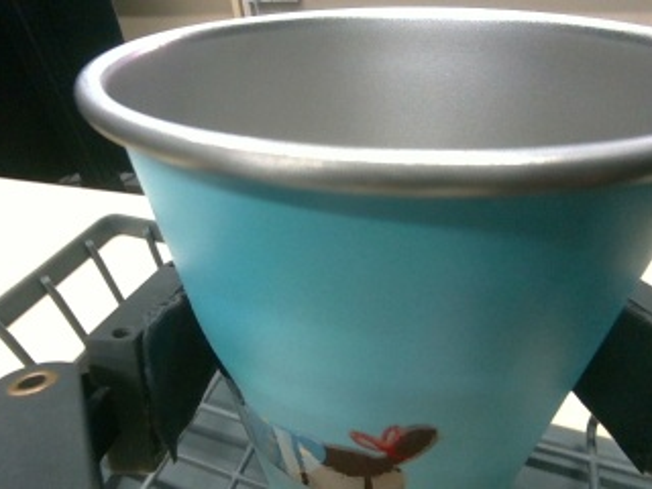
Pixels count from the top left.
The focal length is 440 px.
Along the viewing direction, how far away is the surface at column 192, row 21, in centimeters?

154.6 centimeters, roughly.

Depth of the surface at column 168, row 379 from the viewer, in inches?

Looks like 2.8 inches.

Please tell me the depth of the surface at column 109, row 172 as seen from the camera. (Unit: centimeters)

Its depth is about 137.6 centimeters.

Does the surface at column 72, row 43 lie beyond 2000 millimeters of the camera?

Nope.

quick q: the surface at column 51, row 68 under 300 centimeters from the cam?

Yep.

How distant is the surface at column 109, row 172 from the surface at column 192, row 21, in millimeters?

Straight line: 613 millimeters.

